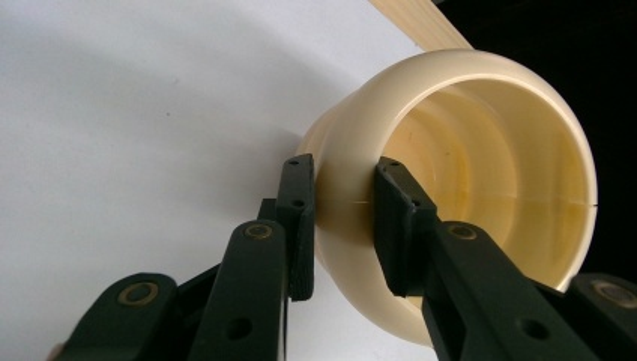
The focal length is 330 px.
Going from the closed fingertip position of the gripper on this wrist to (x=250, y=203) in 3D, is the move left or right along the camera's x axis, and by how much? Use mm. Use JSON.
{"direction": "left", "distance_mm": 48}

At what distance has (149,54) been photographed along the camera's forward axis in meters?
0.155

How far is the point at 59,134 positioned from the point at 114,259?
5.6 cm

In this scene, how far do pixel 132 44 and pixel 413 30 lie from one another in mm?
297

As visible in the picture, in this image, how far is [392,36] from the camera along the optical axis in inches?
11.44

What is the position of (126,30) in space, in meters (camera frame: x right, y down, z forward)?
(-0.088, -0.069, 0.149)

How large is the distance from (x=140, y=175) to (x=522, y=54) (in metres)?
1.384

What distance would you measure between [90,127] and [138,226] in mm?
47

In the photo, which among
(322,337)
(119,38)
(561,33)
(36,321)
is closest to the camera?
(36,321)

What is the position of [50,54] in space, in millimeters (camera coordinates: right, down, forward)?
(-108, -51, 130)

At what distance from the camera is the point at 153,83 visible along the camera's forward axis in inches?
6.11

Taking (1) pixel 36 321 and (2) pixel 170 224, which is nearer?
(1) pixel 36 321

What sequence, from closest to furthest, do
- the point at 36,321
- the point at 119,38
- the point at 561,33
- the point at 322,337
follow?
the point at 36,321, the point at 119,38, the point at 322,337, the point at 561,33

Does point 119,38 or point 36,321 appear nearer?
point 36,321

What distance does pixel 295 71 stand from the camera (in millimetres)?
213

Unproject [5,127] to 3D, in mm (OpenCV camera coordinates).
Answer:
(-116, -20, 120)

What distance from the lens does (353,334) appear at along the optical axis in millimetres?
228

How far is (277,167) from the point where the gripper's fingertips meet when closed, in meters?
0.093

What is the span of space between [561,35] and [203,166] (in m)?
1.338

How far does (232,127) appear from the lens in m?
0.180

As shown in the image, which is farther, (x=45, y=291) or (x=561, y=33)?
(x=561, y=33)

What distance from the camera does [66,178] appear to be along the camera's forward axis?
130 mm

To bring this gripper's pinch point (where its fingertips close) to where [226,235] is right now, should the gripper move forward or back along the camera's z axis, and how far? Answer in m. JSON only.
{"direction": "forward", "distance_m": 0.062}

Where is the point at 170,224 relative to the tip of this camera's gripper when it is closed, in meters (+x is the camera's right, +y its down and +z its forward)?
(-0.081, 0.019, 0.044)

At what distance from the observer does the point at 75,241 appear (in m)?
0.131

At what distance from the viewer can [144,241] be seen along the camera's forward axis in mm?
147

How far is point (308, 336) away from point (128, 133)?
0.154 metres
